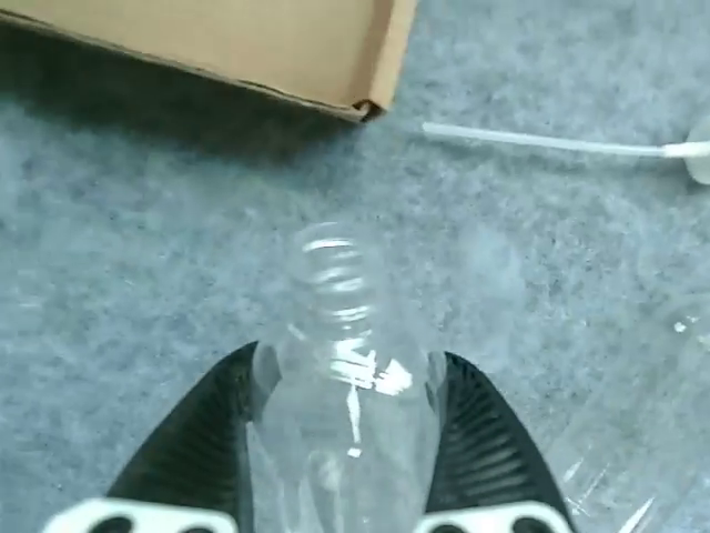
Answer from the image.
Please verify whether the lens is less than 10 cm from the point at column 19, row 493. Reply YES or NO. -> NO
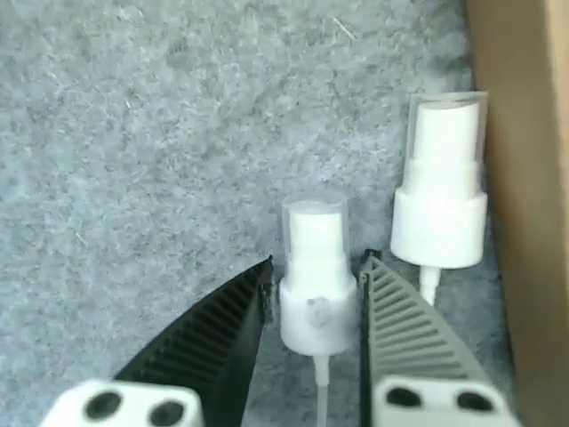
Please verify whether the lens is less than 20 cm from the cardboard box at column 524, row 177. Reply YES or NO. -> YES
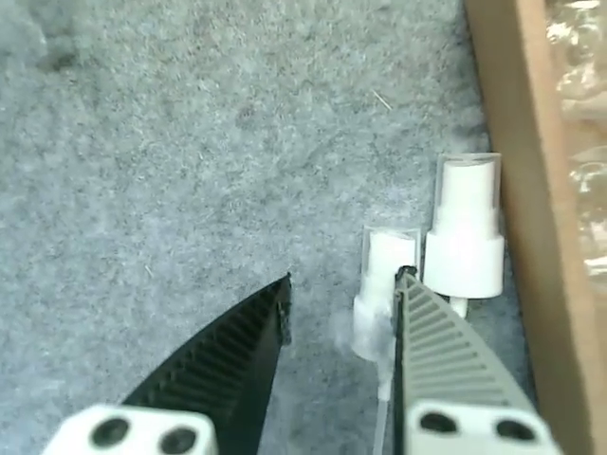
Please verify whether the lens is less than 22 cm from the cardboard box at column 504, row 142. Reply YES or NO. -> YES
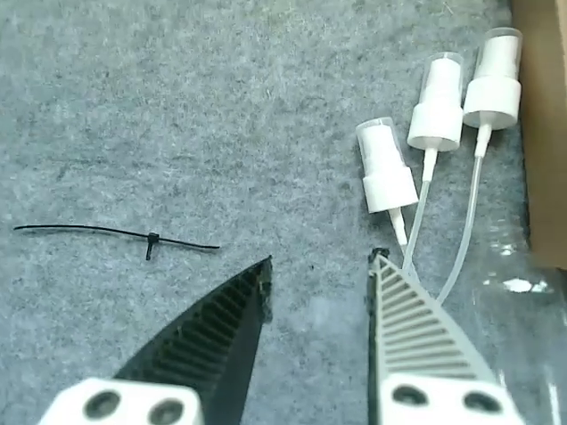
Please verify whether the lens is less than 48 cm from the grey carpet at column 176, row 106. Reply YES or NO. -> YES
